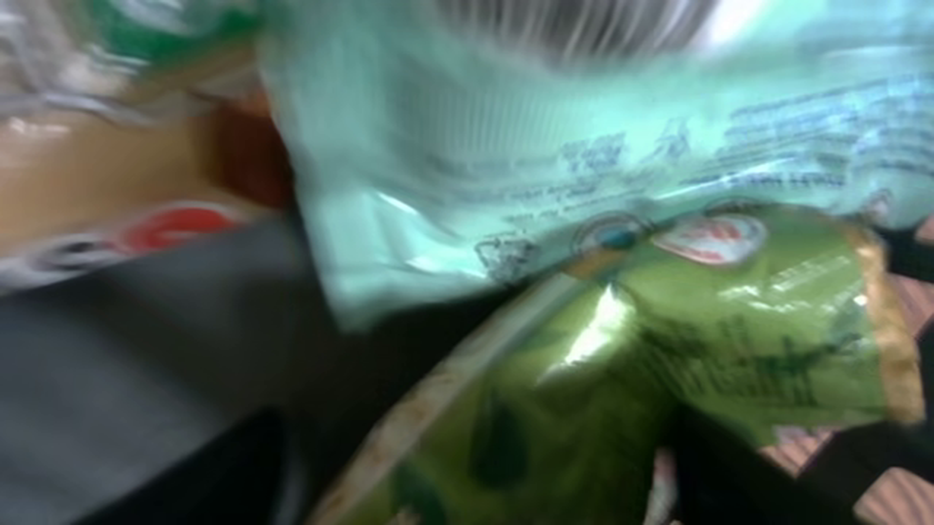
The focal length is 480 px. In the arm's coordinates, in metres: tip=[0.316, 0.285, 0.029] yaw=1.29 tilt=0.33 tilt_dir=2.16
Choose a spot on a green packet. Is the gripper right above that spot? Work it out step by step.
Green packet: at (737, 321)
Where the gripper would land: (464, 432)
Error right in the picture ~ 0.037 m
Error up in the picture ~ 0.029 m
Picture right, in the arm's axes = (cos(yaw), sin(yaw)) = (cos(1.29), sin(1.29)) = (0.277, 0.961)
Picture up, in the arm's axes = (-sin(yaw), cos(yaw)) = (-0.961, 0.277)
Move = error right * picture right + error up * picture up = 0.037 * (0.277, 0.961) + 0.029 * (-0.961, 0.277) = (-0.018, 0.044) m
Goal = tip + move = (0.316, 0.285) + (-0.018, 0.044) = (0.298, 0.329) m
Distance to move = sqrt((-0.018)**2 + 0.044**2) = 0.048 m
Lined up (within 0.02 m)? 0.048 >= 0.02, so no
